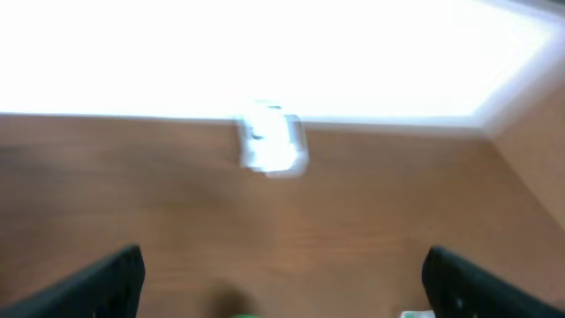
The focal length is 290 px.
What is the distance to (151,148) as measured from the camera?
0.55m

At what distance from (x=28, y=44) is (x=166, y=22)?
7.91 inches

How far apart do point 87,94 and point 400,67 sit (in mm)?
635

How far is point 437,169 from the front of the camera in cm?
77.5

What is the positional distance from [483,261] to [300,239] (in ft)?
1.40

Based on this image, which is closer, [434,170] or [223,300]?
[223,300]

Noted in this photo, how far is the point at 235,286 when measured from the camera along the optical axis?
0.45 metres

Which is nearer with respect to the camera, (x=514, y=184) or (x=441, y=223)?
(x=441, y=223)

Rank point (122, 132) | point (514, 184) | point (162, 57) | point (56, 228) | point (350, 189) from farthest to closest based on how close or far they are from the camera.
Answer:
point (514, 184) > point (350, 189) > point (122, 132) > point (162, 57) > point (56, 228)

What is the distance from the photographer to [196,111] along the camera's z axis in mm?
600

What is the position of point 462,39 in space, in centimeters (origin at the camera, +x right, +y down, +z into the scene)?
(39.0, -26.4, 62.5)

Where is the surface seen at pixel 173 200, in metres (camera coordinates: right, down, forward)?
(-0.194, 0.072, 0.498)

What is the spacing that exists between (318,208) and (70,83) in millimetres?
499

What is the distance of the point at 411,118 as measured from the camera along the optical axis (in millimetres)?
816

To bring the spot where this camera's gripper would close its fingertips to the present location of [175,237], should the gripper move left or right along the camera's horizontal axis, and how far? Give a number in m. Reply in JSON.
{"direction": "left", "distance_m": 0.177}

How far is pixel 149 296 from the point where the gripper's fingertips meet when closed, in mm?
396

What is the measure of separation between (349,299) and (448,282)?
458 millimetres

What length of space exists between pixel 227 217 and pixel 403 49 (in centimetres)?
49.9

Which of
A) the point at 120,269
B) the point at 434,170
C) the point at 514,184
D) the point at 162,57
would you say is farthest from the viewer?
the point at 514,184

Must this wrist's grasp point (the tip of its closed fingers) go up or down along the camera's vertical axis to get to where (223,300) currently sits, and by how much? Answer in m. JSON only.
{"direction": "down", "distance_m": 0.179}

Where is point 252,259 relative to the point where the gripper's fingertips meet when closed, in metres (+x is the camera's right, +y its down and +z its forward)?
(-0.054, 0.133, 0.383)

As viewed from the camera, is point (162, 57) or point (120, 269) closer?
point (120, 269)

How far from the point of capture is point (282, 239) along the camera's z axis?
51.6cm

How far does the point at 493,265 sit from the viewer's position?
0.63m

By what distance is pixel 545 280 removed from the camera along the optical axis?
25.51 inches

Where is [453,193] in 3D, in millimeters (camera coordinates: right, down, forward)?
(434, 89, 734)

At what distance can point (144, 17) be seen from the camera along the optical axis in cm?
42.8
